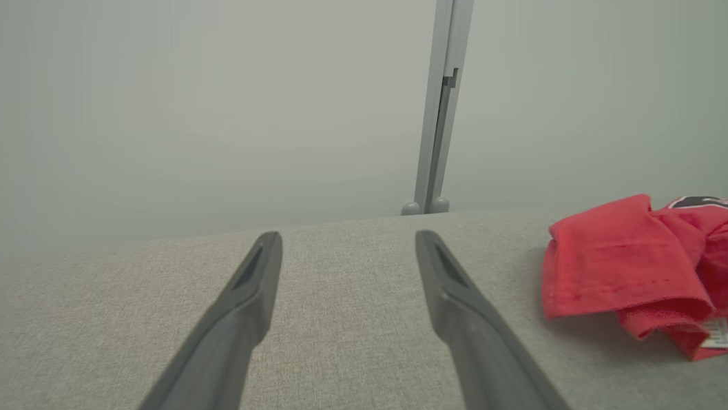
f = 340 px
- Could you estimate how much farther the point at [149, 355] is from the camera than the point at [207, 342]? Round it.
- 0.14m
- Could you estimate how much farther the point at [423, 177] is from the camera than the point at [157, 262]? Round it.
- 0.40m
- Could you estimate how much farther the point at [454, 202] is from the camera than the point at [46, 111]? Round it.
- 0.27m
